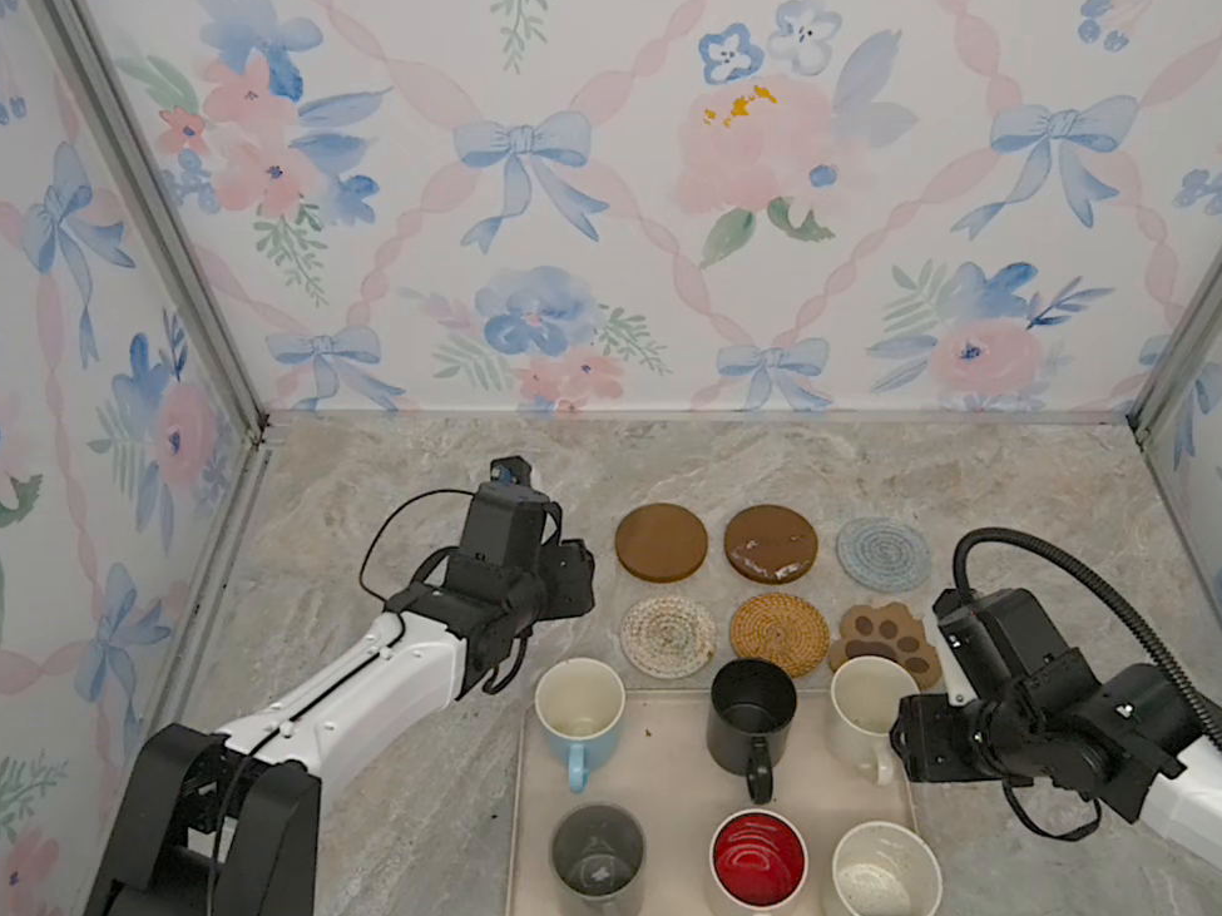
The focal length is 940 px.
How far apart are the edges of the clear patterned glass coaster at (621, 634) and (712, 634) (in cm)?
9.9
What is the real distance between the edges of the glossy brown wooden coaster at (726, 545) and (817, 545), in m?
0.11
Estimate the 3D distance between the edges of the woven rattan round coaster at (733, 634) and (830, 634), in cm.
10.6
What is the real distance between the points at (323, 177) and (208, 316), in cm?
24.0
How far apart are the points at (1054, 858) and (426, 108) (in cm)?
95.4
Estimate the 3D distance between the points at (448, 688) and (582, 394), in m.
0.67
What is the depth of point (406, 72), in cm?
92.3
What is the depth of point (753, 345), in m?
1.19
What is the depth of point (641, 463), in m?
1.19
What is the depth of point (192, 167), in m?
0.99
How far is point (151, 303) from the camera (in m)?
1.06
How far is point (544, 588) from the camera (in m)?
0.79
